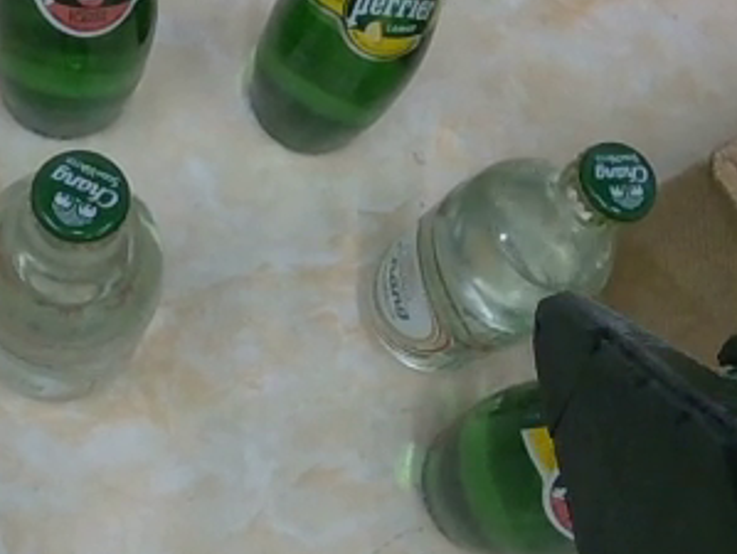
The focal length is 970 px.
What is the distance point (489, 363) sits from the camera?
46.6 cm

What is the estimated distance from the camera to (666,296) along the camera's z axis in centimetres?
42.8

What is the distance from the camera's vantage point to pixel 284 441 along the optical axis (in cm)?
42.2

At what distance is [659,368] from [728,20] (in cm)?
52.7

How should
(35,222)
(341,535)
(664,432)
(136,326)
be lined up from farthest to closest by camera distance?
(341,535) → (136,326) → (35,222) → (664,432)

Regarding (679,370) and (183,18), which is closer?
(679,370)

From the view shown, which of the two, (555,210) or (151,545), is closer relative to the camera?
(555,210)

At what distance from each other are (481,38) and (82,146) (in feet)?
0.734

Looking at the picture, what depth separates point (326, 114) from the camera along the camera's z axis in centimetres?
41.6

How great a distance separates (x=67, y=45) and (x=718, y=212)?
0.254m

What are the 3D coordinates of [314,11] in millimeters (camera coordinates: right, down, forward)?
(-21, -105, 372)

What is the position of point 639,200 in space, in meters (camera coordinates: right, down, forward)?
(0.083, -0.024, 0.310)

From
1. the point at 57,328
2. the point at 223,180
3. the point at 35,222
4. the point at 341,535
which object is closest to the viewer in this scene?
the point at 35,222

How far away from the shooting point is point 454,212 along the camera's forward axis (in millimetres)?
356

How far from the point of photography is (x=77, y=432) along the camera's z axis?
0.393 meters

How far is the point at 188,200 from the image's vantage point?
0.438 m

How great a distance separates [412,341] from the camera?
410 mm

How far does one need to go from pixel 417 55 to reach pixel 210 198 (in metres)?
0.118

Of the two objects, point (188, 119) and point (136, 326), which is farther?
point (188, 119)

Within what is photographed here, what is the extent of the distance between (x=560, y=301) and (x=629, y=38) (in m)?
0.447

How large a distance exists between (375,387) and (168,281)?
0.343 feet

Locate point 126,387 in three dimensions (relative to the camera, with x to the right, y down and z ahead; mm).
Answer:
(-103, 47, 405)

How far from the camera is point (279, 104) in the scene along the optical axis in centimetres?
42.5
